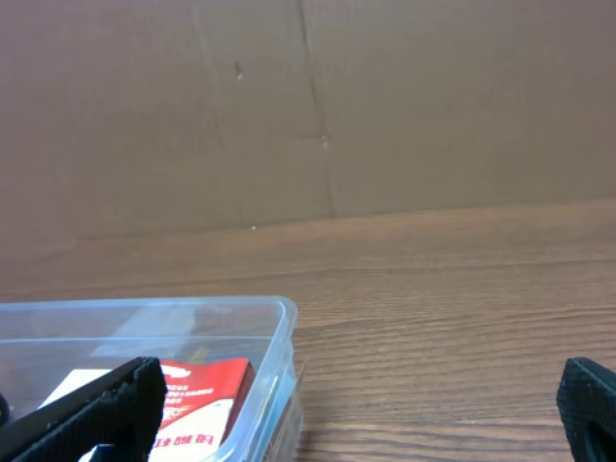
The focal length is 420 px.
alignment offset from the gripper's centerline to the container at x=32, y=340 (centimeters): left: 26.8, down: 15.4
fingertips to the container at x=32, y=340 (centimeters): 36.7
